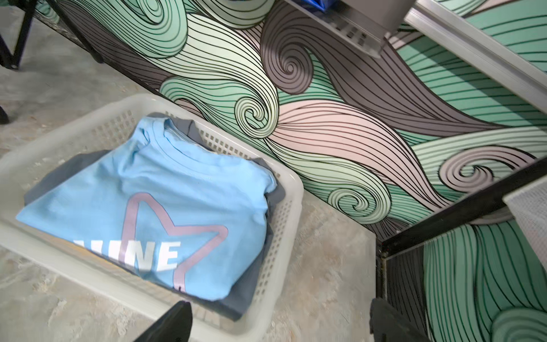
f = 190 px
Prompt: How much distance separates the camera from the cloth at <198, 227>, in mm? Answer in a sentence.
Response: It's 298 millimeters away.

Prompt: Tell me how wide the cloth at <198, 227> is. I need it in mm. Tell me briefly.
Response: Somewhere near 286 millimeters.

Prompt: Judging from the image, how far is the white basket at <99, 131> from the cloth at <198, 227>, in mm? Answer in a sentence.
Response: It's about 250 millimeters.

